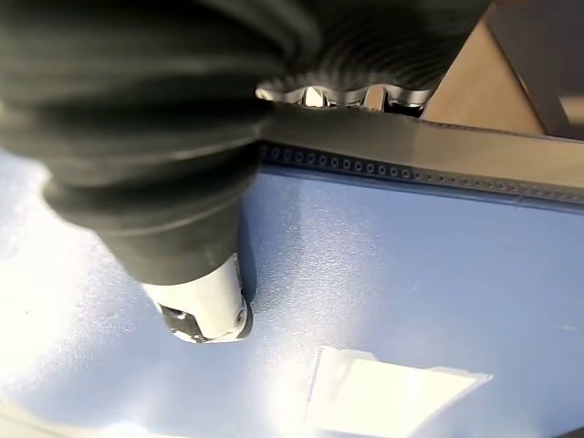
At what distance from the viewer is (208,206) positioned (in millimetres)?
69

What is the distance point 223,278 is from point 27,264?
7.3 cm

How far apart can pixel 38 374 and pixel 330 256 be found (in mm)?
161

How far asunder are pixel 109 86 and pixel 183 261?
46 mm

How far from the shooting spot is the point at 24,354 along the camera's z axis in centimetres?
13.4

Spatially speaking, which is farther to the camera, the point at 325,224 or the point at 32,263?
the point at 32,263

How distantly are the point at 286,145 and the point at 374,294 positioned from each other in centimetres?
6.1

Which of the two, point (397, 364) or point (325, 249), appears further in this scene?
point (397, 364)

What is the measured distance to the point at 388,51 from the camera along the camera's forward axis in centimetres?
6.3

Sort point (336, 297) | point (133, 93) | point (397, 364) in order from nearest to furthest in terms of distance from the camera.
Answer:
point (133, 93) → point (336, 297) → point (397, 364)

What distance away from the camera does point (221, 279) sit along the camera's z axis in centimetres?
9.4

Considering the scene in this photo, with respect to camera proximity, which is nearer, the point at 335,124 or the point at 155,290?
the point at 335,124

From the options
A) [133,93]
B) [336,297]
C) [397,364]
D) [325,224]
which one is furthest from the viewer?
[397,364]

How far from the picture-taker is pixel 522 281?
0.09 meters

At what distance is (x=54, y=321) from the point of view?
0.423 feet

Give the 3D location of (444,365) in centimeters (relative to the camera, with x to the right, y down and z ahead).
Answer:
(7.3, 5.8, 12.6)

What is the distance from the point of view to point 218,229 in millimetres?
76

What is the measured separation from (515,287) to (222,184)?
99 millimetres

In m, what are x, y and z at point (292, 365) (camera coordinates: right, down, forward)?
(0.008, 0.066, 0.144)

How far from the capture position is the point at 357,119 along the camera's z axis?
0.07 m

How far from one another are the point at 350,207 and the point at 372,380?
0.10 meters

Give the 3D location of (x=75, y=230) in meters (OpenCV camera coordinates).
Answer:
(-0.062, -0.001, 0.090)

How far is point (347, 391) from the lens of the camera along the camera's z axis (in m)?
0.15
